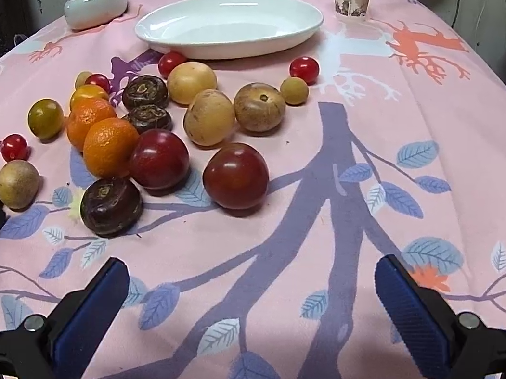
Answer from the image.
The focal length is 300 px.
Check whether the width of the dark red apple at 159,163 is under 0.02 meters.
no
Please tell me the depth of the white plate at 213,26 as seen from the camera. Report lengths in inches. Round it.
around 16 inches
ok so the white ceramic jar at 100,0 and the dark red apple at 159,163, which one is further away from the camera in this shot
the white ceramic jar
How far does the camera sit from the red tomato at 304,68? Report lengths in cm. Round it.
around 27 centimeters
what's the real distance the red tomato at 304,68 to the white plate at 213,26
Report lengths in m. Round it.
around 0.20 meters
